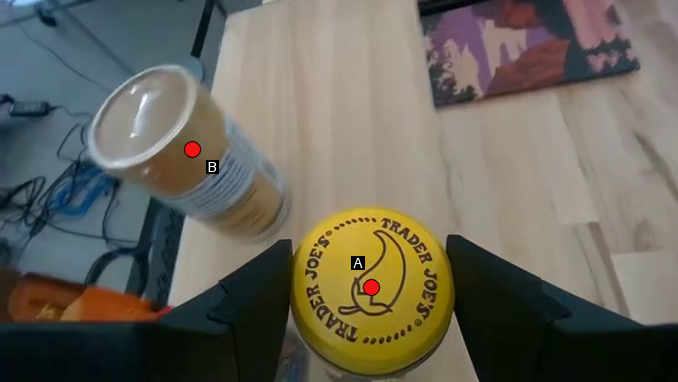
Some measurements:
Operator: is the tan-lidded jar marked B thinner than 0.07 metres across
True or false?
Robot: True.
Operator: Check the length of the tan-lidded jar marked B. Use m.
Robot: About 0.119 metres.
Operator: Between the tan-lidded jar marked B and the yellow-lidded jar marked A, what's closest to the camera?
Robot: The yellow-lidded jar.
